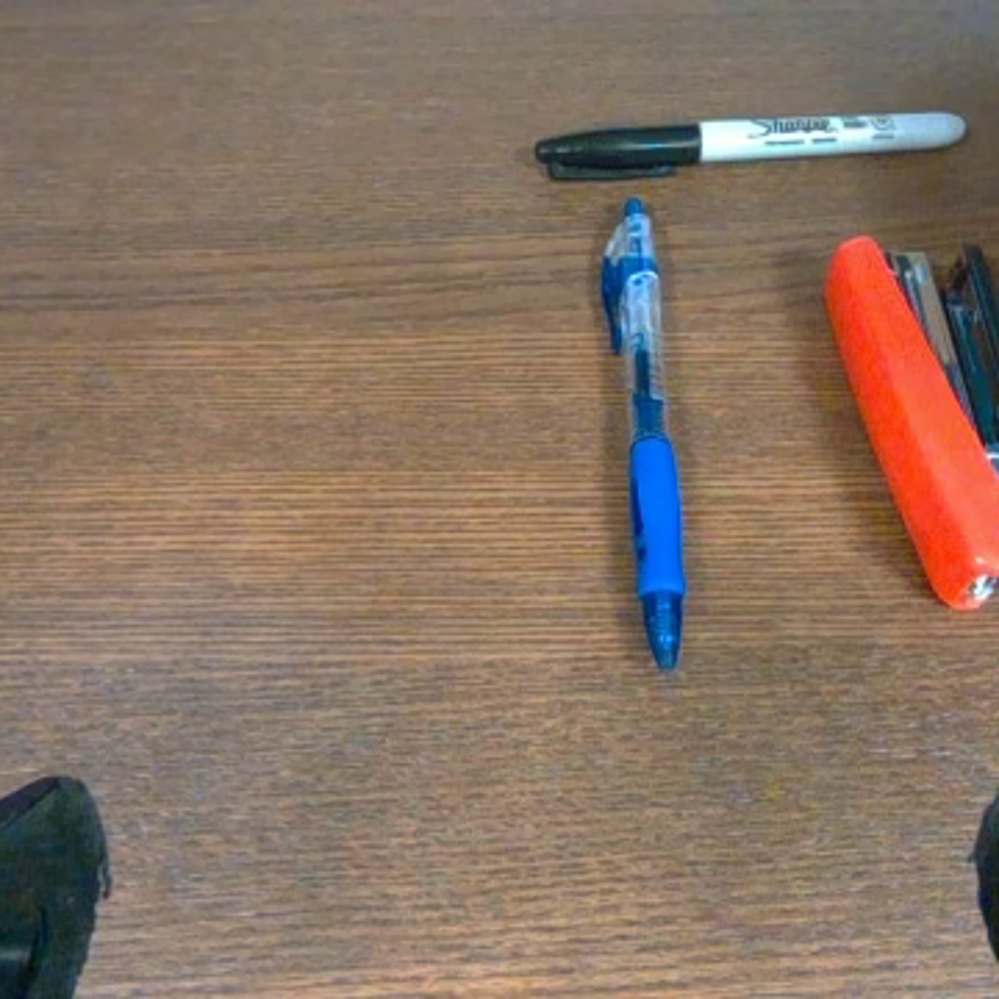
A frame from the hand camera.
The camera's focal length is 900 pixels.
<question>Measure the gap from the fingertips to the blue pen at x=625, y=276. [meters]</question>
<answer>about 0.186 m</answer>
